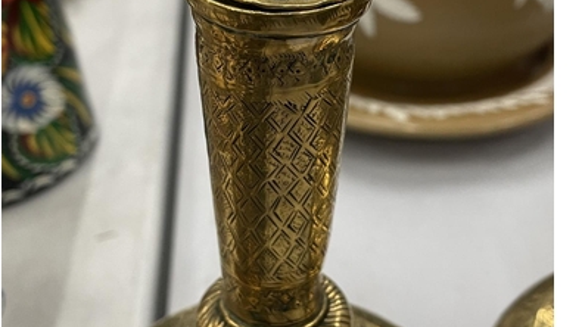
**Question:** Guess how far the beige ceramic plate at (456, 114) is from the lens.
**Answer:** The z-distance from the camera to the beige ceramic plate at (456, 114) is 67.8 cm.

